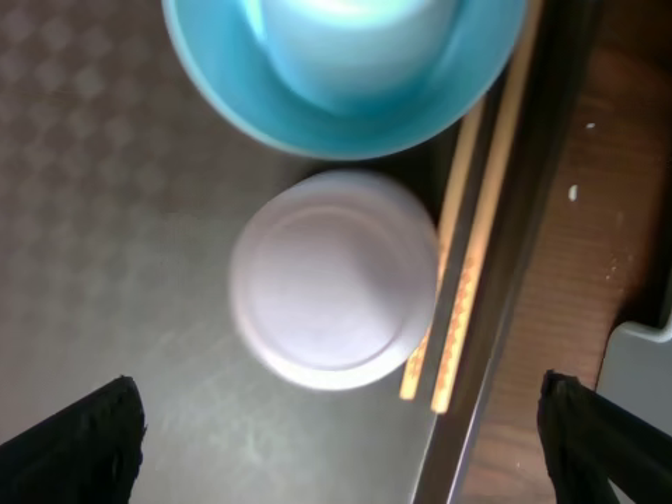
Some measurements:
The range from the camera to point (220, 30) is 17.2 cm.
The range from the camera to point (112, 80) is 20.2 cm.
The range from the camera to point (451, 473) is 21.6 cm.
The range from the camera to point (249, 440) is 22.0 cm.
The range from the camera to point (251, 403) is 21.7 cm.
